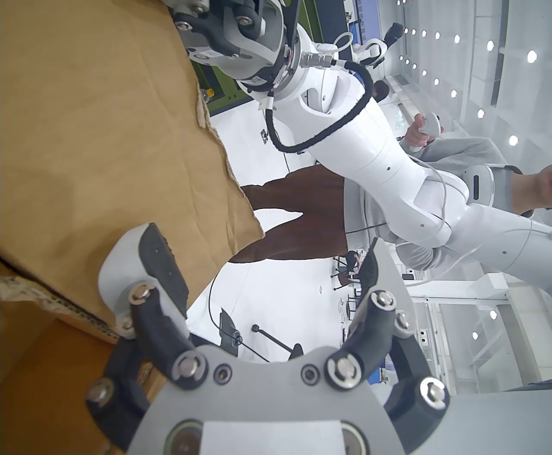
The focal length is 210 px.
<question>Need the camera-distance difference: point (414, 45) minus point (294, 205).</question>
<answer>3.83 meters behind.</answer>
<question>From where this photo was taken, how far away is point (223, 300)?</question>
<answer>The depth is 1.36 meters.</answer>
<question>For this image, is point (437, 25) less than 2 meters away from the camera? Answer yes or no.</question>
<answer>no</answer>
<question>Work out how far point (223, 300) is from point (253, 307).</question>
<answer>roughly 0.40 meters</answer>
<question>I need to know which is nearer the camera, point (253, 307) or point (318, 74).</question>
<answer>Point (318, 74), it seems.</answer>
